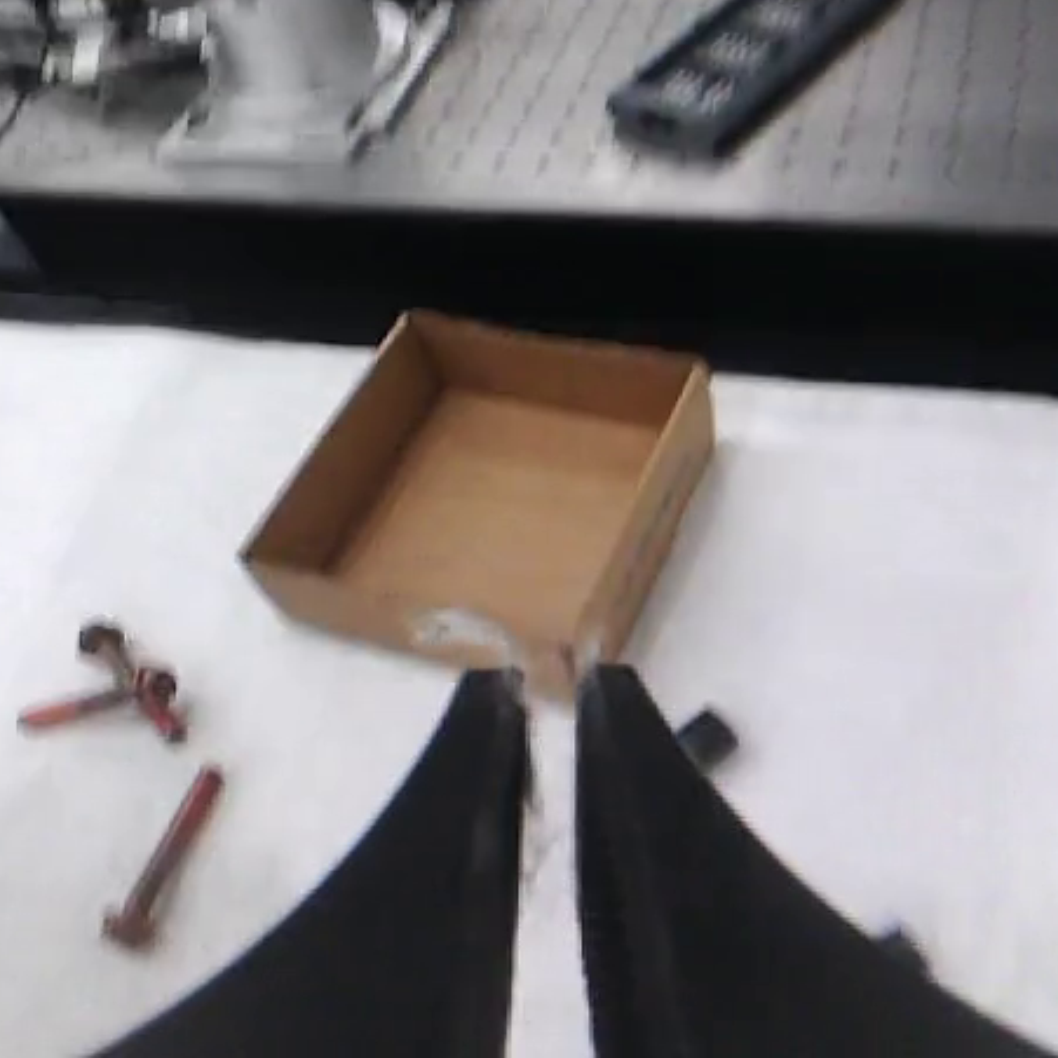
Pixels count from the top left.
Can you estimate how wide the cardboard box actually is? -> approx. 6.3 inches
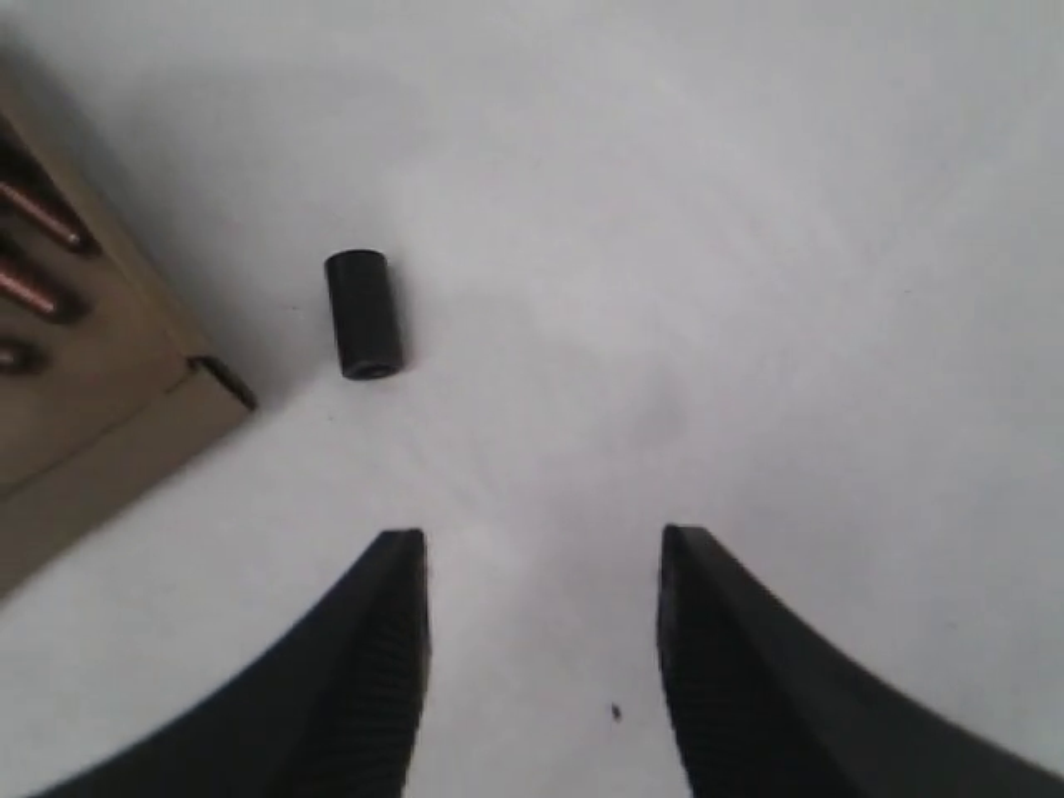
Can you estimate how wide the black sleeve actually is? -> approx. 0.8 inches
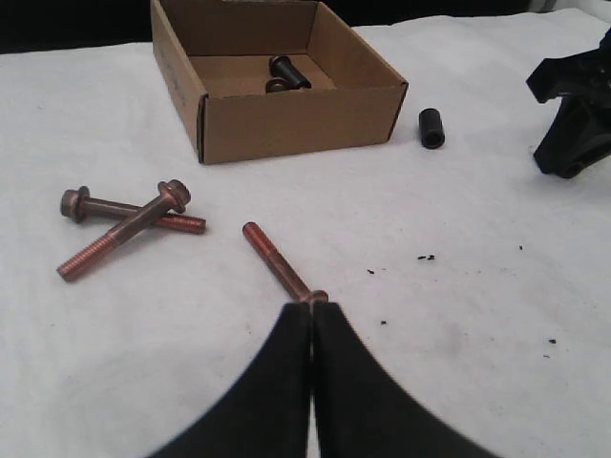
Can you estimate how wide the loose sleeve actually is? -> approx. 0.7 inches
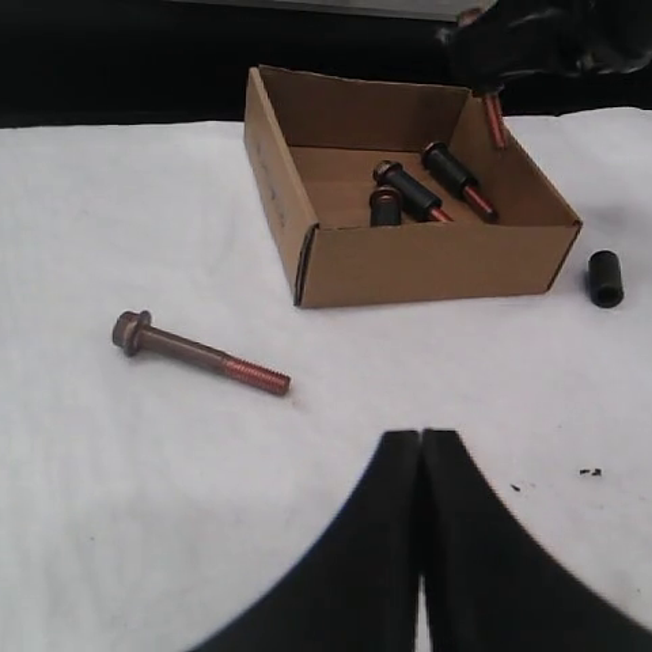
Can you estimate how wide the loose black sleeve actually is? -> approx. 0.8 inches
